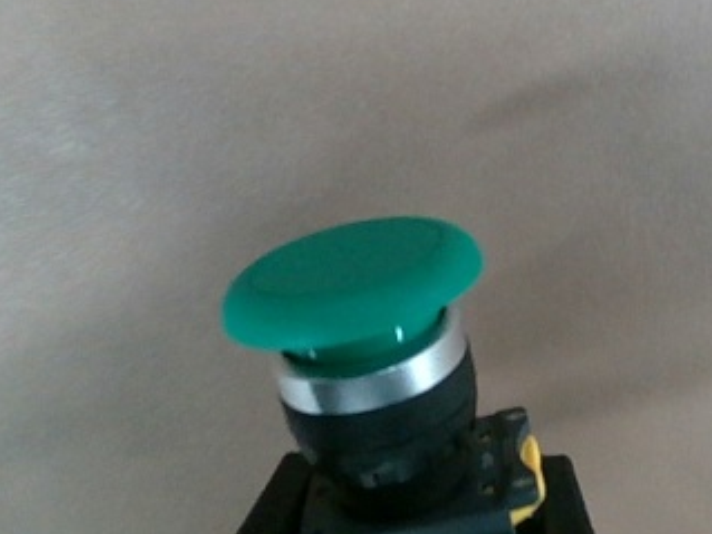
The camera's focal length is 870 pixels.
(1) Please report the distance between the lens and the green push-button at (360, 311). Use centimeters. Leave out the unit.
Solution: 12
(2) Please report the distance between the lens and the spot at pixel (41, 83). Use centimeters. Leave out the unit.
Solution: 20
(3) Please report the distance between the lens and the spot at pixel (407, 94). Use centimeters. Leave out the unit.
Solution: 18
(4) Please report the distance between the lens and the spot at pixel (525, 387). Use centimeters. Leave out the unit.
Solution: 20
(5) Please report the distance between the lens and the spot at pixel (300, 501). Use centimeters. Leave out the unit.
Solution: 15
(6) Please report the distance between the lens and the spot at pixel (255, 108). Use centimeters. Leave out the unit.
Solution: 19
